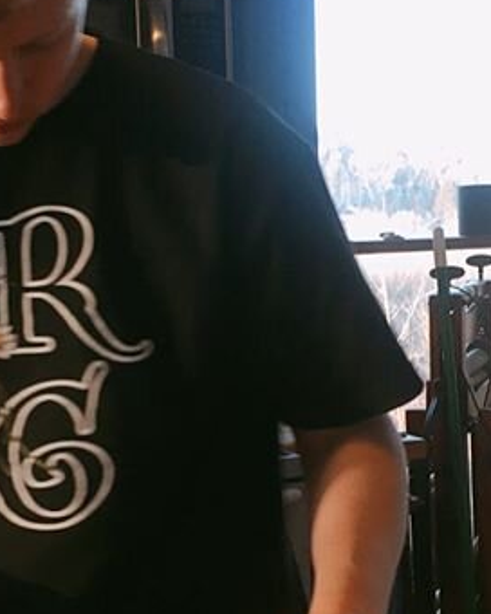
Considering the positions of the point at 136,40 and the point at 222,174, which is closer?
the point at 222,174

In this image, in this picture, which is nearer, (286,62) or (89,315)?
(89,315)

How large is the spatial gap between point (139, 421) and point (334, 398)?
138 mm

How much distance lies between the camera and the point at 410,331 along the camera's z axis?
284 cm

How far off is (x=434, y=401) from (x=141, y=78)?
1.33 meters

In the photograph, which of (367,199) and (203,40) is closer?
(203,40)

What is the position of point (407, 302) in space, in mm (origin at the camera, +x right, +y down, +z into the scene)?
(347, -9, 2843)

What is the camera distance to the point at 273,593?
1.01 metres

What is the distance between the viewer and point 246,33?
2.14 metres

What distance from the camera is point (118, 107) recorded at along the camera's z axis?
3.17 feet

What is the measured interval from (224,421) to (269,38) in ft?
4.24

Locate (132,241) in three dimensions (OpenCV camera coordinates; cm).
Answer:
(-8, -5, 95)

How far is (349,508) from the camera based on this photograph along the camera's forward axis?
2.92 feet

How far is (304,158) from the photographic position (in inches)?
38.0

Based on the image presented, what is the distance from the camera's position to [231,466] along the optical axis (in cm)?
98

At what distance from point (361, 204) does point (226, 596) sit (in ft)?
6.22

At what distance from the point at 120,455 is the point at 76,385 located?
0.06 metres

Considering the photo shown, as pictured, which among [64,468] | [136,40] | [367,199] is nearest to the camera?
[64,468]

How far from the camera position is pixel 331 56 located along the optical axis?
2761 mm

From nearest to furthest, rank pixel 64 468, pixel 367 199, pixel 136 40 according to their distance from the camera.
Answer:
pixel 64 468, pixel 136 40, pixel 367 199

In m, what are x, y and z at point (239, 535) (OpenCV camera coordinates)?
(0.00, 0.17, 0.99)

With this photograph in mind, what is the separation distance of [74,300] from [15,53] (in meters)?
0.17

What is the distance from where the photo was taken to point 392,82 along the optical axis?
2817 mm
